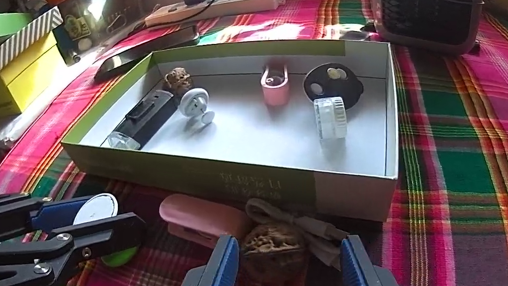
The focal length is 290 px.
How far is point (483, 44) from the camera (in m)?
0.289
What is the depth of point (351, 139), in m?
0.192
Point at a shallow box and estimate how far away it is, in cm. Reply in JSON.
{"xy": [255, 151], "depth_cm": 19.7}
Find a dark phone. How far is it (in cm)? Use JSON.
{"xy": [117, 65], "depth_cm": 33.9}
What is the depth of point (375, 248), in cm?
14.1
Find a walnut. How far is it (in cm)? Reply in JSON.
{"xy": [274, 252], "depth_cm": 12.3}
